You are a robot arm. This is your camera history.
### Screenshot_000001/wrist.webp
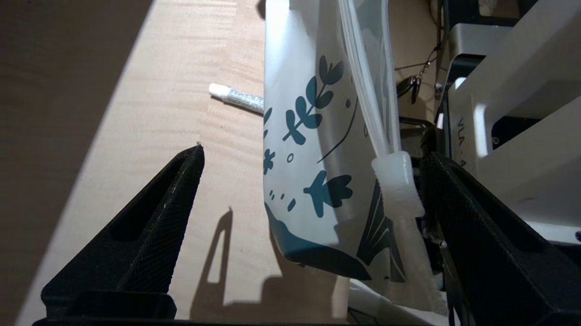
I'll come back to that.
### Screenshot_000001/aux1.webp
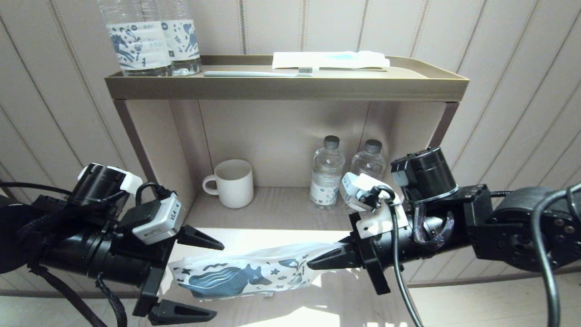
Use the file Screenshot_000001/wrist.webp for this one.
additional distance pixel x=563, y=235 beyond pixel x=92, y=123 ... 0.074 m
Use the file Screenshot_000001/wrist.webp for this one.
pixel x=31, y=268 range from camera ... 0.191 m
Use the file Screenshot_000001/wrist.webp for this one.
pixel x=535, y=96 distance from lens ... 0.289 m
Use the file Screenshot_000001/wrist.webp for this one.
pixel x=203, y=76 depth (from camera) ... 0.246 m
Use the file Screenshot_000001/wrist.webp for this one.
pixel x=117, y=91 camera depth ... 0.239 m
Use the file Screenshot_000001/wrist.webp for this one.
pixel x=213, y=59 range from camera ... 0.253 m
